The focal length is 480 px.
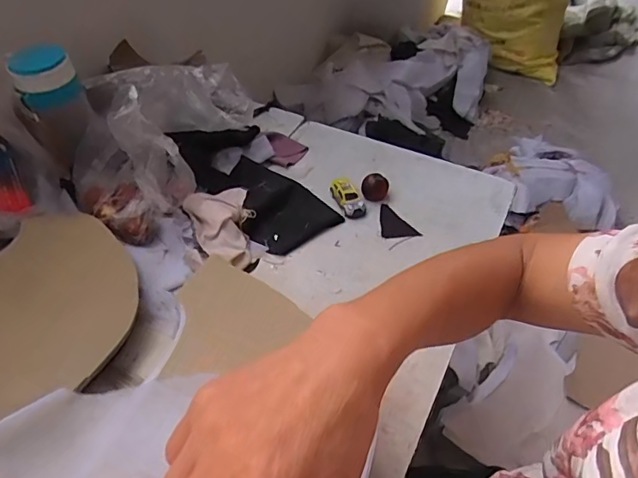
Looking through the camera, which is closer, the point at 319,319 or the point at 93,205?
the point at 319,319

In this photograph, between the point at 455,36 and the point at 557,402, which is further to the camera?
the point at 455,36

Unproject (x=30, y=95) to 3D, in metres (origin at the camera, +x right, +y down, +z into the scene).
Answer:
(-0.314, -0.156, 0.539)

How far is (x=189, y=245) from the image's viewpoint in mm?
572

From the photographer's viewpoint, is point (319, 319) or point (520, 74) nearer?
point (319, 319)

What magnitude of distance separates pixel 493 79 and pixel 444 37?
0.882 feet

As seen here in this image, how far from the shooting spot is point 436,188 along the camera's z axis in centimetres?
65.0

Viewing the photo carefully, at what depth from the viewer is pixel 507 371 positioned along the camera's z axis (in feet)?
2.72

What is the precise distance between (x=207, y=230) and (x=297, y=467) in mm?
431

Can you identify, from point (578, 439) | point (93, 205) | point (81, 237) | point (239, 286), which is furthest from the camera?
point (93, 205)

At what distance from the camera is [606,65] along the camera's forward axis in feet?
5.54

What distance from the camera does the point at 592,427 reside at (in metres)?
0.27

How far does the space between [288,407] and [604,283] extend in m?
0.20

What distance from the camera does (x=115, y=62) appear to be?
860 millimetres

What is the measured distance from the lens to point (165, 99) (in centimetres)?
62.0

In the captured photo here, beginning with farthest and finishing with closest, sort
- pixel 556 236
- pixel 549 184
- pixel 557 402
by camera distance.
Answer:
pixel 549 184 → pixel 557 402 → pixel 556 236

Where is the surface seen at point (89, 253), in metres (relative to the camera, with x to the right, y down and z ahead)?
(-0.237, 0.015, 0.506)

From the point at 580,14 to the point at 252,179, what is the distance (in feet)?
5.27

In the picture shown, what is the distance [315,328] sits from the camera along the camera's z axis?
0.793ft

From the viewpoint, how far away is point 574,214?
1.14 meters

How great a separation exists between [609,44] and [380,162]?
151.6 centimetres

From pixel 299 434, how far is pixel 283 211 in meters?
0.44

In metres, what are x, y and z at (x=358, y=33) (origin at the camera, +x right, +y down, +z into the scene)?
(0.127, -0.651, 1.545)
